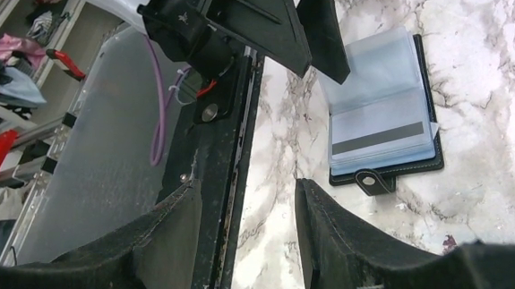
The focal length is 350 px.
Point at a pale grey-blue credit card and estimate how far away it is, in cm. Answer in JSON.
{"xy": [379, 141], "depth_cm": 32.0}
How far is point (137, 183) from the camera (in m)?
0.544
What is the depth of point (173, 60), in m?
0.497
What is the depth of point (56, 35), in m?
2.142
